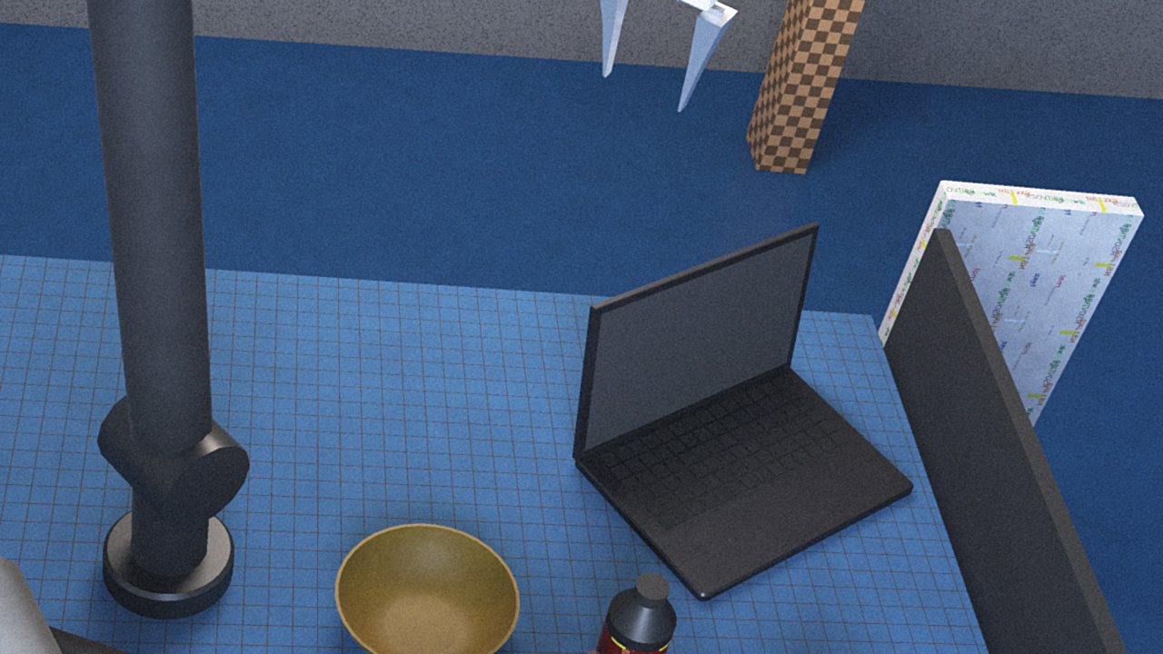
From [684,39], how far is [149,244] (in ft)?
9.216

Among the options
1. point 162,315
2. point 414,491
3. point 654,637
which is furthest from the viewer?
point 414,491

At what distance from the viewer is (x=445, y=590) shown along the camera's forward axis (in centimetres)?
159.5

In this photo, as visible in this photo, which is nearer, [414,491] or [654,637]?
[654,637]

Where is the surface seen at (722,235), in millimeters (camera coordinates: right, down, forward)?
(292, -189, 3529)

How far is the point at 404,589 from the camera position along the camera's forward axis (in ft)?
5.207

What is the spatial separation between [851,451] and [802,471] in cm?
7.1

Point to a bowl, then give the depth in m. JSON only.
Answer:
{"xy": [426, 593], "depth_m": 1.590}

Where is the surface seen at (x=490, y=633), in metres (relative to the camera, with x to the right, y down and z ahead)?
(-0.083, 0.279, 1.552)

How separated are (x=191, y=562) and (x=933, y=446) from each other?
852mm

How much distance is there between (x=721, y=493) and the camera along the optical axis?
5.728ft

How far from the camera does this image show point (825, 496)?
5.816ft

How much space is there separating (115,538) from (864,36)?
9.302ft

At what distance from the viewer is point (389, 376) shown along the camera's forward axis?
1.798 meters

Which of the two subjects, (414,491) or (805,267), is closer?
(414,491)

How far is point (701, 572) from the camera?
166.3cm

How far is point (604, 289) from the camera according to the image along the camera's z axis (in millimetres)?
3330

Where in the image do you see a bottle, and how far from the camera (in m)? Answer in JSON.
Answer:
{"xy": [639, 619], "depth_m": 1.481}

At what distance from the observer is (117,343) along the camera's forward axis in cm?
175.8
